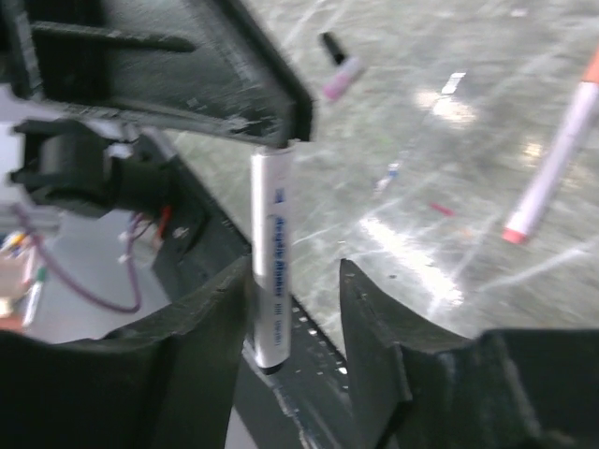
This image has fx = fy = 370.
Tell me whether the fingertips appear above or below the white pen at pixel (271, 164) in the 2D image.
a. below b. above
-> a.
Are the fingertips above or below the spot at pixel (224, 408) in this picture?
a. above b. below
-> a.
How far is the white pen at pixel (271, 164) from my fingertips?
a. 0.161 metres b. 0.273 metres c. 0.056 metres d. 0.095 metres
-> c.
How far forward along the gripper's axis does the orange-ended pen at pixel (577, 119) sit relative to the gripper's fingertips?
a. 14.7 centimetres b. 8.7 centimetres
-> b.
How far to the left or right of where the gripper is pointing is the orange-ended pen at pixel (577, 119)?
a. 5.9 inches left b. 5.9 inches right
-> b.
